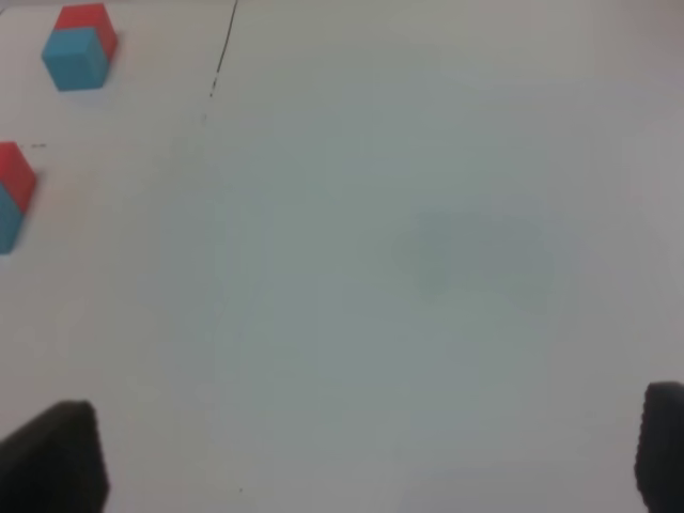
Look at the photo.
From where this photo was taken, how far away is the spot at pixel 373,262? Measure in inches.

Around 18.6 in

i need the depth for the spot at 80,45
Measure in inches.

Around 23.8 in

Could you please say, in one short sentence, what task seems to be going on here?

A gripper seems to be moving over a pale surface, possibly to handle the small blocks.

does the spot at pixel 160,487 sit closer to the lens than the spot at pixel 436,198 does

Yes

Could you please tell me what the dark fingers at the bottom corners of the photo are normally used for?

Gripping and picking up objects

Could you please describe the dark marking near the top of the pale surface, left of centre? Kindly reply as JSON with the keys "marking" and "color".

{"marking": "thin broken line", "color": "black"}

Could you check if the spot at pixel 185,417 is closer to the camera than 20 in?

Yes

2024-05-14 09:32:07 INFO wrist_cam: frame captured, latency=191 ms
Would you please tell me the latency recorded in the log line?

The recorded latency is 191 ms.

